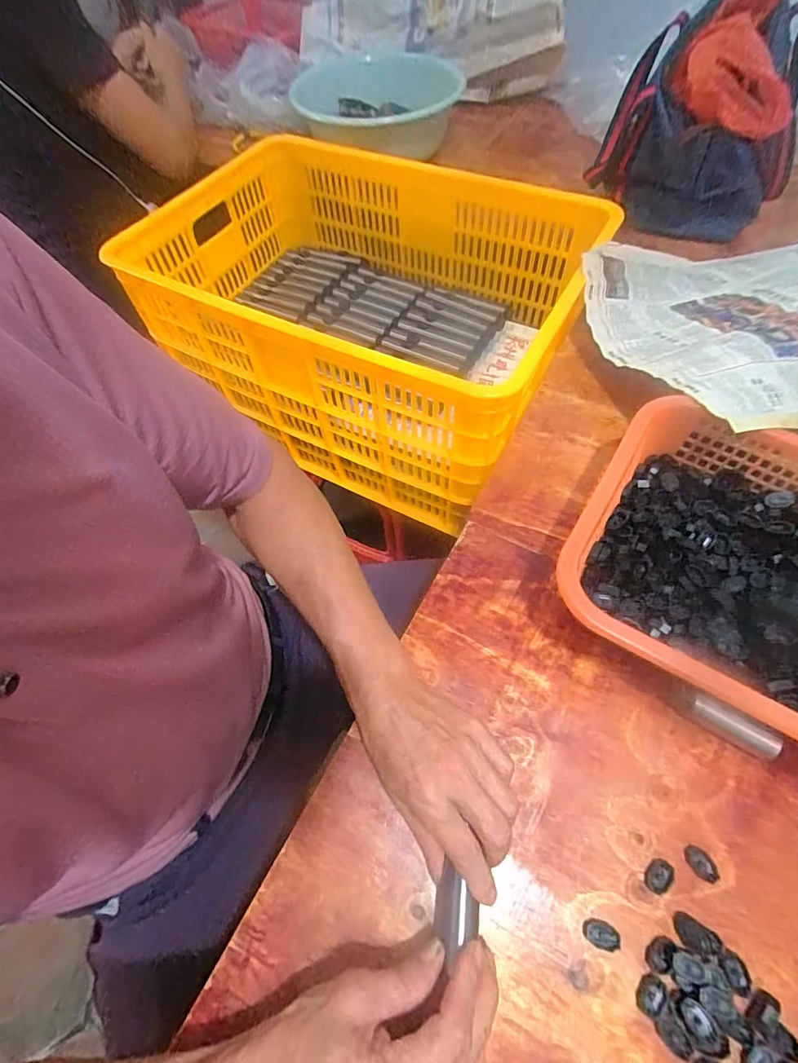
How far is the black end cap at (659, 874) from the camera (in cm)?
32.3
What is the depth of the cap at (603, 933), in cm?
30.9
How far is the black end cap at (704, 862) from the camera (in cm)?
32.5
